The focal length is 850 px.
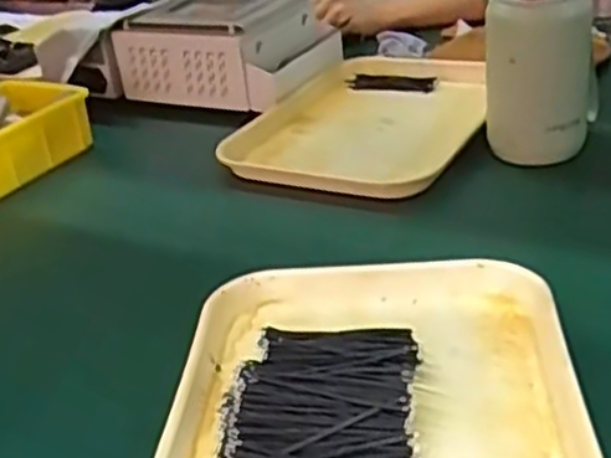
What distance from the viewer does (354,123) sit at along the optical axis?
2.872ft

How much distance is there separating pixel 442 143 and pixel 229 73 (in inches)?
9.82

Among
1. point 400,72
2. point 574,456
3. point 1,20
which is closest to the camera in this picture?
point 574,456

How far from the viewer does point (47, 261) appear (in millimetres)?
839

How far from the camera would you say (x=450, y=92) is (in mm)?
926

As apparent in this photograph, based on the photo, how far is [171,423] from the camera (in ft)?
1.533

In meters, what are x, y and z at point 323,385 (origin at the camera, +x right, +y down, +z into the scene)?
(0.010, 0.090, 0.485)

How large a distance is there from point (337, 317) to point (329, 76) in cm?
44.2

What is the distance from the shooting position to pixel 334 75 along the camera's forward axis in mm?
975

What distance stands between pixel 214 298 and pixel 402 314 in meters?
0.130

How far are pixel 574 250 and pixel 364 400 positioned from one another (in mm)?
375

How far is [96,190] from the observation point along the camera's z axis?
2.761ft

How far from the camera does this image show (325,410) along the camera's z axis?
0.466 meters

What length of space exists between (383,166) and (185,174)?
19.5cm

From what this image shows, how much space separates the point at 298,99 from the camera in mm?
928

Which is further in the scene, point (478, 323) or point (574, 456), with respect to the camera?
point (478, 323)

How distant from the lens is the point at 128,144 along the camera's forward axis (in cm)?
92.6

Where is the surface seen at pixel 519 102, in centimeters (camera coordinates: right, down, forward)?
(18.3, -10.8, 73.3)

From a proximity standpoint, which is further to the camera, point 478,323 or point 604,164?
point 604,164

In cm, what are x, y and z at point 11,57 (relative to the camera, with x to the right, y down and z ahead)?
(-41.7, -24.3, 119.4)

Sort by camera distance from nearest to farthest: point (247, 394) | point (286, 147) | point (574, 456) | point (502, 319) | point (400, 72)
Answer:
point (574, 456) < point (247, 394) < point (502, 319) < point (286, 147) < point (400, 72)

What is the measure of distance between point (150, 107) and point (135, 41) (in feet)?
0.317

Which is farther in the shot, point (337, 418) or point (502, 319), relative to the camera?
point (502, 319)
